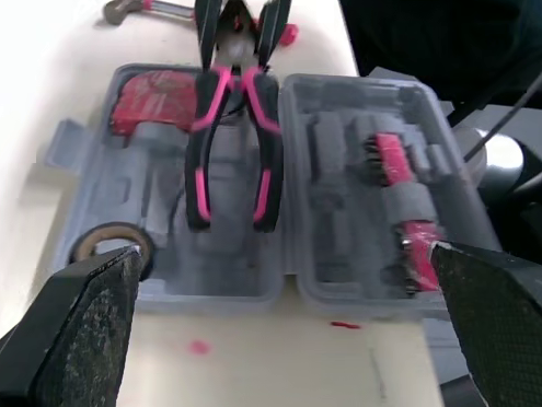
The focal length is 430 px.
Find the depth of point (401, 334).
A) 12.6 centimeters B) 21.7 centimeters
B
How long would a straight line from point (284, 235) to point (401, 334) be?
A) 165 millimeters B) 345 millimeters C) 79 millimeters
C
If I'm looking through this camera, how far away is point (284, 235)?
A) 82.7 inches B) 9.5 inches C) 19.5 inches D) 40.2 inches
B
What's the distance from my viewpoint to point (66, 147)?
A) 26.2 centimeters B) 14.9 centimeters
A
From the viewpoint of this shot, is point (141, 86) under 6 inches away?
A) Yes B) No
B
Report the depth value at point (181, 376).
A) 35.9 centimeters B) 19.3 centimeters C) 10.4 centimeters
B
